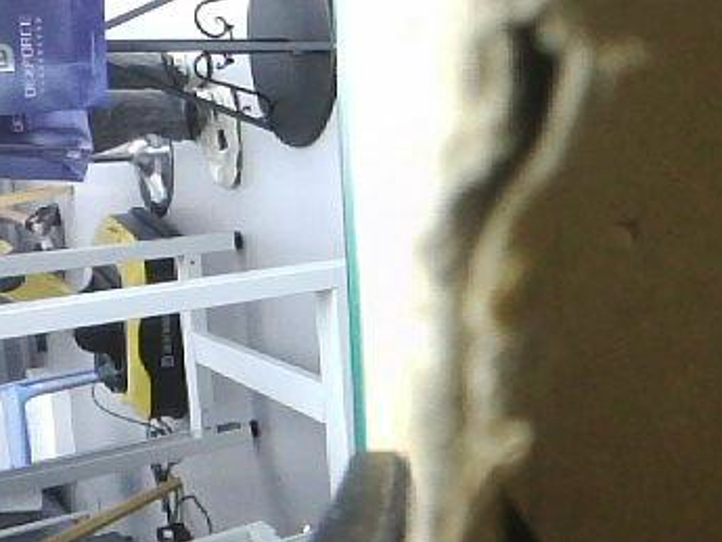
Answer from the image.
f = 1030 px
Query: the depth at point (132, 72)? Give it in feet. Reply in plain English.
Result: 10.0 ft or so.
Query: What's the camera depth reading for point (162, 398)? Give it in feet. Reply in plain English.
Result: Around 11.4 ft.
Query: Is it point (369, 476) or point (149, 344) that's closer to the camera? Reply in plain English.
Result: Point (369, 476) is nearer the lens.
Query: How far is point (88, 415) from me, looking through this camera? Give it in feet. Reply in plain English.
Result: Its depth is about 12.5 ft.
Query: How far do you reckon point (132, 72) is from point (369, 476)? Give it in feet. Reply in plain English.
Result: That's roughly 10.1 ft.
